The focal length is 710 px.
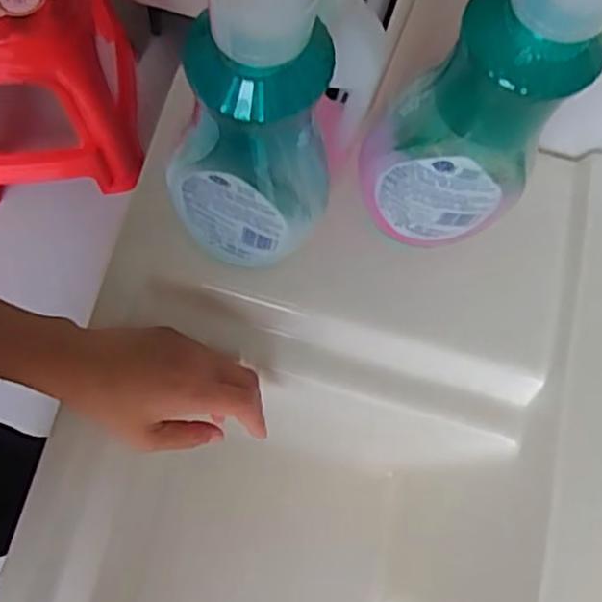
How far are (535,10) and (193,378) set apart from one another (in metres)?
0.271

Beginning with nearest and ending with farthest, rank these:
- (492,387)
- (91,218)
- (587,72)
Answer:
(587,72) → (492,387) → (91,218)

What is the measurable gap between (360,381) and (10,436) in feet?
1.795

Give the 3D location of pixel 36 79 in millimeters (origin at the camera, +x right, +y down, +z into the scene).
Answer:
(-418, -350, 1055)

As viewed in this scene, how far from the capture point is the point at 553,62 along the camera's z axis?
0.311 meters

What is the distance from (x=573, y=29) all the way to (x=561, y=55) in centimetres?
1.6

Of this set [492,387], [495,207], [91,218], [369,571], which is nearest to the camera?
[495,207]

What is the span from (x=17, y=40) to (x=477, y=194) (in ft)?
2.779

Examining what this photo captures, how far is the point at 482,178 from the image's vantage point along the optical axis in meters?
0.404

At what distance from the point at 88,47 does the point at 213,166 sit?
100.4 centimetres

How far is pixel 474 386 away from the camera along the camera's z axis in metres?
0.505

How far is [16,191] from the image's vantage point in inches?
64.10

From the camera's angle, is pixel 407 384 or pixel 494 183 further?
pixel 407 384

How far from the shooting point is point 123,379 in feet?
1.401

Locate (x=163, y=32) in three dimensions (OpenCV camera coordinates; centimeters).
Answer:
(-30.3, -59.7, 149.8)

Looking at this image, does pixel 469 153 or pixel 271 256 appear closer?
pixel 469 153

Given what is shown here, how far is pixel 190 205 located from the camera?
1.433 feet

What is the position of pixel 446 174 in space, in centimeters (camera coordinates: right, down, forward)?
(8.2, -7.3, 40.6)

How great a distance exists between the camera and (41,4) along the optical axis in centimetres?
99.0

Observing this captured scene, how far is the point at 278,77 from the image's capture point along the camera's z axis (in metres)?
0.303

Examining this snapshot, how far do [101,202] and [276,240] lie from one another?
1289 millimetres

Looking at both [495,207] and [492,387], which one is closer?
[495,207]

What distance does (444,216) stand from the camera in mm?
456
